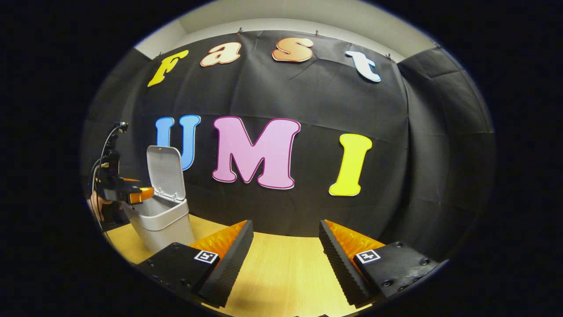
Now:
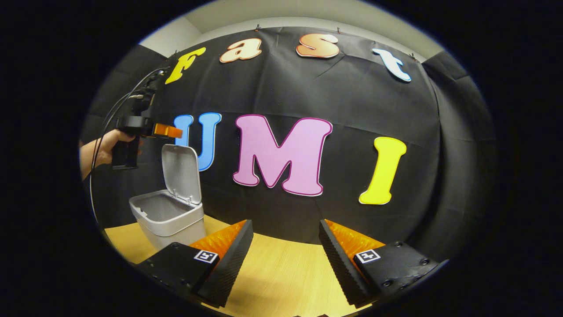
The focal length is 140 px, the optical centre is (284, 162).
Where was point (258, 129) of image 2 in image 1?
[234, 129]
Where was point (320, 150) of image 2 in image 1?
[290, 148]
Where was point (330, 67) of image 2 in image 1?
[301, 71]
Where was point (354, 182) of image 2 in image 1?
[323, 175]
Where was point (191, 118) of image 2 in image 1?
[172, 120]
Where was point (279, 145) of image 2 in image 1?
[253, 144]
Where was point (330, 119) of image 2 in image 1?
[299, 119]
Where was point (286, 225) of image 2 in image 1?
[264, 218]
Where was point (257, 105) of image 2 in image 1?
[234, 107]
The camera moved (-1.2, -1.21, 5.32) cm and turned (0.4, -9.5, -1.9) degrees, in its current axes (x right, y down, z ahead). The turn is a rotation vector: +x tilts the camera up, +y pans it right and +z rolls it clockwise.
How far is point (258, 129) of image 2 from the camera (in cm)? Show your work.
In image 1: (234, 129)
Lens distortion: too large to triangulate
Depth ≈ 48.5 cm
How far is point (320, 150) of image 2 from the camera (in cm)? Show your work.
In image 1: (290, 148)
Lens distortion: small
Without the rotation = (290, 148) rotated by (-0.4, 9.5, 1.9) degrees = (314, 149)
Shift in x = 314 - 320 = -6 px, too small to triangulate
Depth ≈ 45.7 cm
